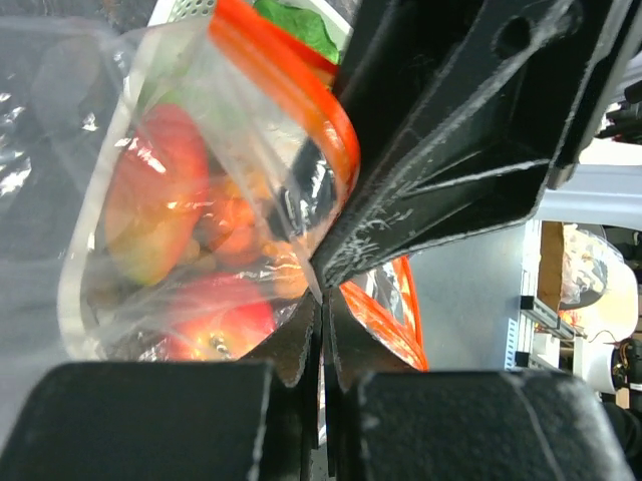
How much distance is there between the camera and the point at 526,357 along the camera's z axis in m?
0.756

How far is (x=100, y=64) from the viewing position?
30.9 cm

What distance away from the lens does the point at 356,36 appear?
0.402ft

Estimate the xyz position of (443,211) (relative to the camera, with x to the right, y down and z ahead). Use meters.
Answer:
(0.039, -0.010, 0.133)

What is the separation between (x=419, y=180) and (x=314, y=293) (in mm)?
47

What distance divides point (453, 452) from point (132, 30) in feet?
1.293

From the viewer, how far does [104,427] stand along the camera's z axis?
31 millimetres

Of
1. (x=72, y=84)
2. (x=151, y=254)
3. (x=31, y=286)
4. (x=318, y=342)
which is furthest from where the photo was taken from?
(x=72, y=84)

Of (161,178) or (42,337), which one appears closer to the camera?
(161,178)

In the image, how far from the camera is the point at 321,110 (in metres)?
0.108

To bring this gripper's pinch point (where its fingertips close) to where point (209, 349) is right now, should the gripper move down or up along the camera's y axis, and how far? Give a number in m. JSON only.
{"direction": "down", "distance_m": 0.049}

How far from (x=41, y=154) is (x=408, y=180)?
28.5 cm

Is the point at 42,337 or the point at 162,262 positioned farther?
the point at 42,337

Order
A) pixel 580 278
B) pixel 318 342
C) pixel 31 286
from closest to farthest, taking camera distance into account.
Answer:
pixel 318 342 → pixel 31 286 → pixel 580 278

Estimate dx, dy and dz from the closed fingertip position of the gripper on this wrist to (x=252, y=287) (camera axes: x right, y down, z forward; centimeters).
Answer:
(-5.2, 1.4, 13.2)

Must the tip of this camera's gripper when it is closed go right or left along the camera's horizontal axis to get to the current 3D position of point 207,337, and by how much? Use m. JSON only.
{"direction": "left", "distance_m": 0.075}

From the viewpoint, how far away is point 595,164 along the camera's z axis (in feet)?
1.197

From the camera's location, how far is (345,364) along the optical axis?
0.077 m

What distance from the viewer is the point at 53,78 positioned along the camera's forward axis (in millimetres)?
286

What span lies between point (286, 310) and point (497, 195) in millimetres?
187

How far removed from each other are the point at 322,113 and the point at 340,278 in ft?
0.160

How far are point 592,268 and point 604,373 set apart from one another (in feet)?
0.982

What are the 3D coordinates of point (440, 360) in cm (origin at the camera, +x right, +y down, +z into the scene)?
(17.0, 17.6, 58.5)

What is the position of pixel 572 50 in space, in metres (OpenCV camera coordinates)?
(0.064, -0.050, 0.101)

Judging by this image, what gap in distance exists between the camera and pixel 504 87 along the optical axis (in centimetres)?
11.3

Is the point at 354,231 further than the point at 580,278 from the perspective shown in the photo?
No

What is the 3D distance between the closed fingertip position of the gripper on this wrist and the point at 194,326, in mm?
136
